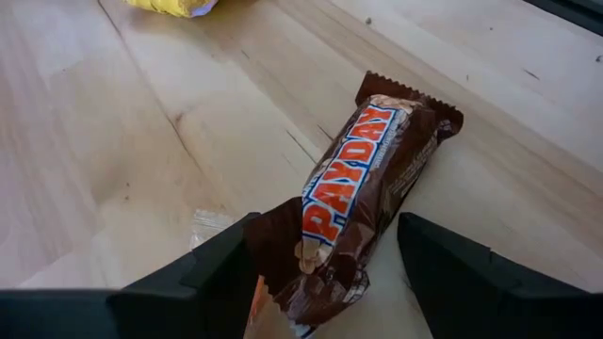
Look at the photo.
Measured from the camera, the brown PayDay bar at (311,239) is 9 centimeters away.
